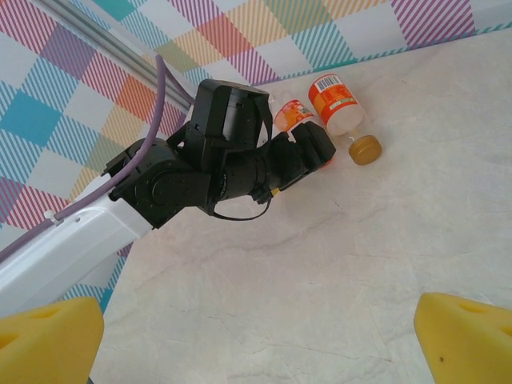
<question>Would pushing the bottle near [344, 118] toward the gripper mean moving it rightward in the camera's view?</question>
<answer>No.</answer>
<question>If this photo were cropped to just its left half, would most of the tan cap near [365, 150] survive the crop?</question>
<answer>No.</answer>
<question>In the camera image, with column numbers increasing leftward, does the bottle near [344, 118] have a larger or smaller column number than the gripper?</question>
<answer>Smaller.</answer>
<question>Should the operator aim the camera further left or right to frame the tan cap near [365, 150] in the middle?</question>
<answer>Right.</answer>
